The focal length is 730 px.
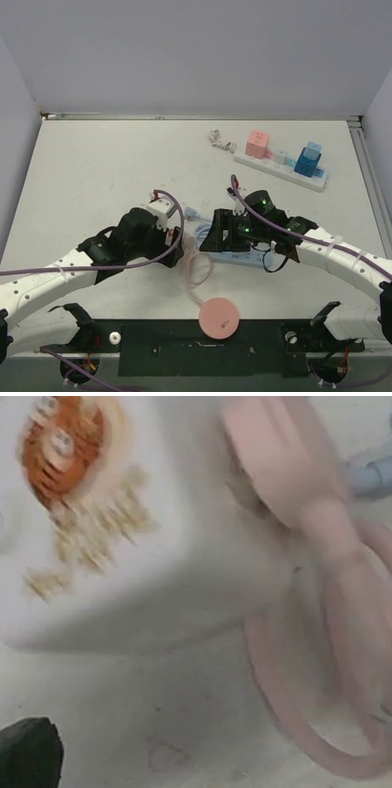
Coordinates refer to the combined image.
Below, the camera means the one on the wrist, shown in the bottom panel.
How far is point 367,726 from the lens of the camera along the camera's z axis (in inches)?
9.35

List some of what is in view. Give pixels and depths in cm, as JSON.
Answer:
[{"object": "white cube socket", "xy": [119, 508], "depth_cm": 14.2}, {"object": "round pink plug", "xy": [286, 457], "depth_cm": 15.8}]

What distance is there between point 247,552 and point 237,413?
0.031 metres

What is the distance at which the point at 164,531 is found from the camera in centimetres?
13.8

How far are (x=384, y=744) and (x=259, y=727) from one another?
0.042 m

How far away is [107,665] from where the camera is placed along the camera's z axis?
231 mm

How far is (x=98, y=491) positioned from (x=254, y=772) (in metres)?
0.127

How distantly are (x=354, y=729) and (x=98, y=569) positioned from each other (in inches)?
5.18

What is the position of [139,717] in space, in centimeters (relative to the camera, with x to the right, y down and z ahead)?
(-1.7, 4.0, 23.2)

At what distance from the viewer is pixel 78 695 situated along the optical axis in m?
0.230

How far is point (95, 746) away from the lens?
23.0 centimetres

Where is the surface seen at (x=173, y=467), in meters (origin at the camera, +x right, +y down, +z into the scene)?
(-0.004, -0.023, 0.139)

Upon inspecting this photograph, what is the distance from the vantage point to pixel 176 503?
137mm

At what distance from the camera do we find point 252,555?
0.158m

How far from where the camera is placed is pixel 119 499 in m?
0.142
